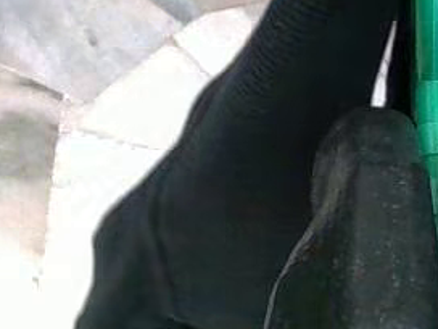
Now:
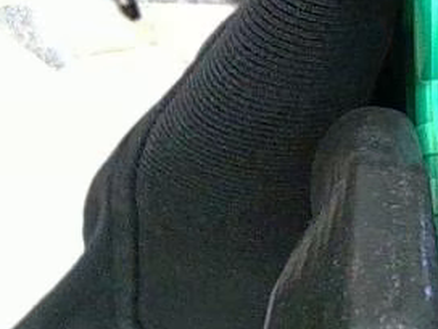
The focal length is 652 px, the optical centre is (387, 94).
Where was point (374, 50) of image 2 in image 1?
moved
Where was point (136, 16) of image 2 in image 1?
out of view
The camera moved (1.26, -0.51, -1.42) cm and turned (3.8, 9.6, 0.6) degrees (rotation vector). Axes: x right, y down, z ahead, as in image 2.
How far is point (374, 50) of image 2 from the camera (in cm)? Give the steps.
In image 1: it moved, so can't triangulate
Depth: about 11.1 cm
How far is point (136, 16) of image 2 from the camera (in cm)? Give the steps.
In image 1: out of view, so can't triangulate
Depth: about 117.8 cm
